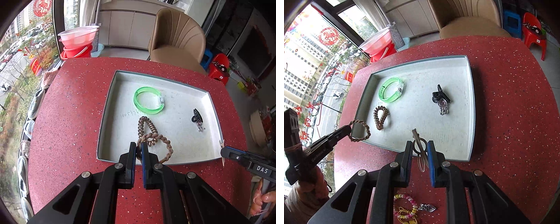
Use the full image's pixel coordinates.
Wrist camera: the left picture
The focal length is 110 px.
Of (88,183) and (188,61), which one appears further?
(188,61)

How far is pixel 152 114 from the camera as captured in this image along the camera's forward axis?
24.2 cm

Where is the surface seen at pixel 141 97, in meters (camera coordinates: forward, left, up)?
(0.260, -0.007, 0.050)

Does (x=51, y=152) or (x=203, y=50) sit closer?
(x=51, y=152)

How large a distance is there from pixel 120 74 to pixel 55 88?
197 mm

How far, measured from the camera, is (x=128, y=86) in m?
0.271

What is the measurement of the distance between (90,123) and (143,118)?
0.370 feet

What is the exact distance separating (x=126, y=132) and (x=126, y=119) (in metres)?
0.029

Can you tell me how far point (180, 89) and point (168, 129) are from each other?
13.9cm

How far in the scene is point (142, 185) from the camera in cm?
17.2

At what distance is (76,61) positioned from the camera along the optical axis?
295 millimetres

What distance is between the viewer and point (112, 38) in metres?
1.159

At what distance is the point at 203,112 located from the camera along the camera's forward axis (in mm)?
288

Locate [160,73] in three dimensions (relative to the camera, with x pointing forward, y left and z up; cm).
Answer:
(33.2, -7.0, 14.9)

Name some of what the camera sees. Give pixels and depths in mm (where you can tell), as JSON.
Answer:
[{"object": "bronze spiral hair tie", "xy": [146, 128]}, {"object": "brown braided cord bracelet", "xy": [159, 142]}, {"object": "red speckled bench", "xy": [68, 120], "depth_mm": 200}, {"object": "translucent green bangle", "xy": [149, 100]}]

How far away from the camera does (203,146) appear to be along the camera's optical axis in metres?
0.232

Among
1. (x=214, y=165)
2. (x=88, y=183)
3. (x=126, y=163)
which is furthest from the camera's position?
(x=214, y=165)

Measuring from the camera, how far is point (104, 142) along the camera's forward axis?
0.191m
